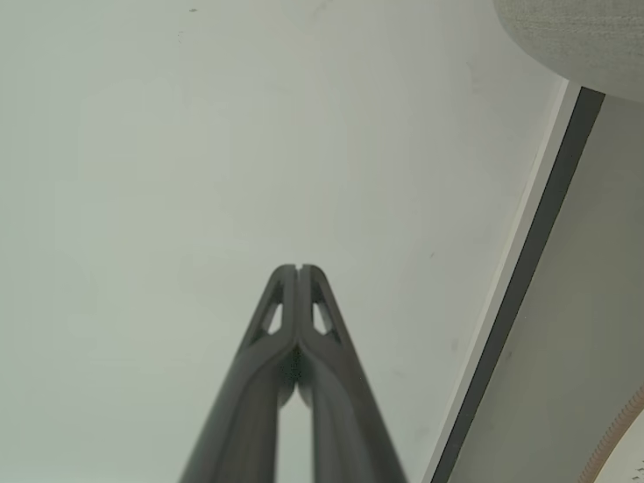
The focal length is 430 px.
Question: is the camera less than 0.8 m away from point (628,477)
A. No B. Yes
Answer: B

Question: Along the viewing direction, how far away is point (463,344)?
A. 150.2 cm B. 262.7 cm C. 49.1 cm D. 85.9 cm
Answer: D

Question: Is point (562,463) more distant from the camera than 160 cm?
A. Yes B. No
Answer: B

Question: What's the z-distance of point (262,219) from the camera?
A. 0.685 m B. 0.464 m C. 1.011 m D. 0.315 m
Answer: A

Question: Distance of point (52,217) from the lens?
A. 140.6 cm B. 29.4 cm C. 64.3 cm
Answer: C

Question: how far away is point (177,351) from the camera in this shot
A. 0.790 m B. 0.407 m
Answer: A

